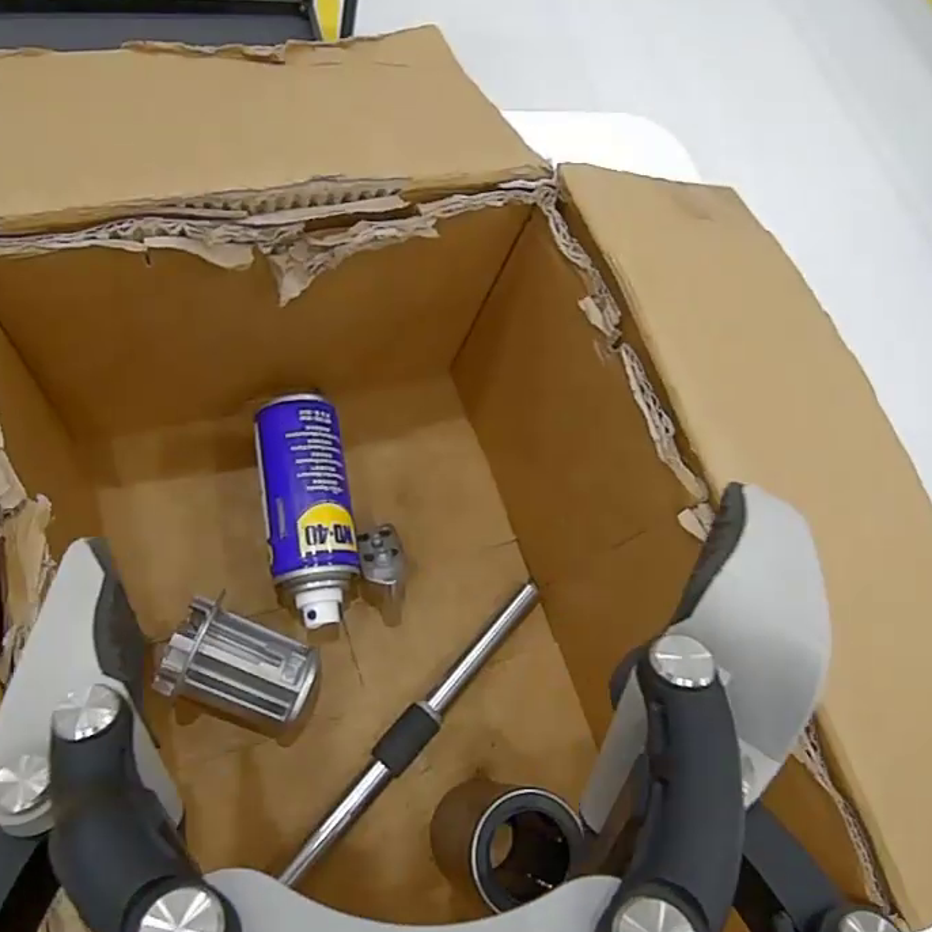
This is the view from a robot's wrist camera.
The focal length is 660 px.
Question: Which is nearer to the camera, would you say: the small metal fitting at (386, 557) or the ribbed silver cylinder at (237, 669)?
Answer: The ribbed silver cylinder

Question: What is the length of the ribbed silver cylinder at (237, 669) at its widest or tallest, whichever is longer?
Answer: Approximately 6.7 centimeters

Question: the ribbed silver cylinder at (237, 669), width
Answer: Approximately 4.2 centimeters

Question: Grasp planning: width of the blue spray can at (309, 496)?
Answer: Approximately 4.3 centimeters

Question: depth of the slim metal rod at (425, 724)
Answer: Approximately 31.8 centimeters

